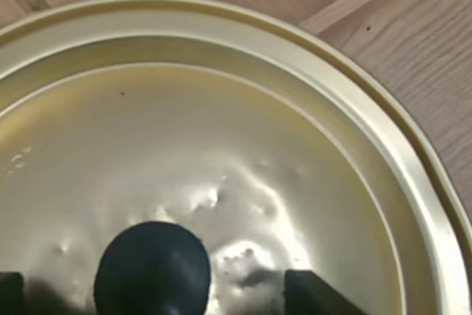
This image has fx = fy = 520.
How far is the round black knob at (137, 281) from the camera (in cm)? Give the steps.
Actual size ≈ 2.3 cm
Endpoints: (98, 271), (208, 299)
Size in the image = √((208 − 98)² + (299 − 271)²) = 114 px
Distance from the camera = focal length × actual size / size in the image = 520 × 2.3 / 114 = 10.5 cm
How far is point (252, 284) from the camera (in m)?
0.132
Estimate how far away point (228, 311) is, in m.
0.128
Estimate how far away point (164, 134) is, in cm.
14.6
